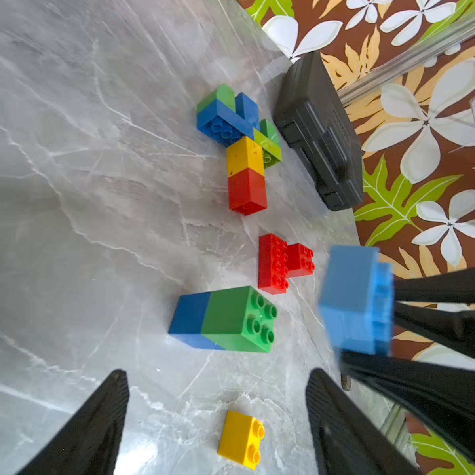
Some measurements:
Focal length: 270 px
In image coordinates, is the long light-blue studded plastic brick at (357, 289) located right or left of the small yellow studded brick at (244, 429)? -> right
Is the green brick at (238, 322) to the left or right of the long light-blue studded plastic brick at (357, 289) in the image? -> left
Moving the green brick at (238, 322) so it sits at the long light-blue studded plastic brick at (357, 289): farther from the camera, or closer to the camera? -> closer
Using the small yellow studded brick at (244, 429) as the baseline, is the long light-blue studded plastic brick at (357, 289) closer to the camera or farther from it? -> closer
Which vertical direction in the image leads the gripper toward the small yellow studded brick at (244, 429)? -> down
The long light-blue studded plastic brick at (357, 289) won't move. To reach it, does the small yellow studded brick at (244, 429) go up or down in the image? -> up
